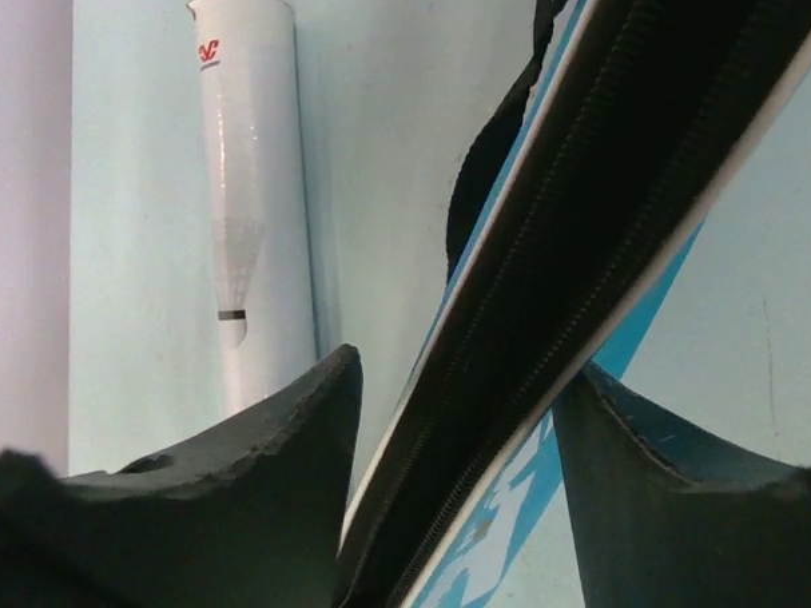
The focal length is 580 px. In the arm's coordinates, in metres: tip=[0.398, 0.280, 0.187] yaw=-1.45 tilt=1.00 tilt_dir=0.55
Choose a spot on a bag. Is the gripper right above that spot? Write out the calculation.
Bag: at (633, 142)
Spot straight below the gripper: (642, 316)
Error right in the picture: about 0.058 m
Error up in the picture: about 0.040 m
Picture right, in the arm's axes = (cos(yaw), sin(yaw)) = (cos(-1.45), sin(-1.45)) = (0.121, -0.993)
Picture up, in the arm's axes = (-sin(yaw), cos(yaw)) = (0.993, 0.121)
Move = error right * picture right + error up * picture up = 0.058 * (0.121, -0.993) + 0.040 * (0.993, 0.121) = (0.047, -0.053) m
Target = tip + move = (0.398, 0.280) + (0.047, -0.053) = (0.445, 0.227) m
Length of the move = sqrt(0.047^2 + (-0.053)^2) = 0.071 m
Lined up (within 0.02 m)? 0.071 >= 0.02, so no
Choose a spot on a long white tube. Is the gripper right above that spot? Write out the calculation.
Long white tube: at (246, 194)
Spot straight below the gripper: (642, 316)
Error right in the picture: about -0.234 m
Error up in the picture: about 0.076 m
Picture right, in the arm's axes = (cos(yaw), sin(yaw)) = (cos(-1.45), sin(-1.45)) = (0.121, -0.993)
Picture up, in the arm's axes = (-sin(yaw), cos(yaw)) = (0.993, 0.121)
Move = error right * picture right + error up * picture up = -0.234 * (0.121, -0.993) + 0.076 * (0.993, 0.121) = (0.047, 0.242) m
Target = tip + move = (0.398, 0.280) + (0.047, 0.242) = (0.445, 0.522) m
Length of the move = sqrt(0.047^2 + 0.242^2) = 0.247 m
Lined up (within 0.02 m)? 0.247 >= 0.02, so no
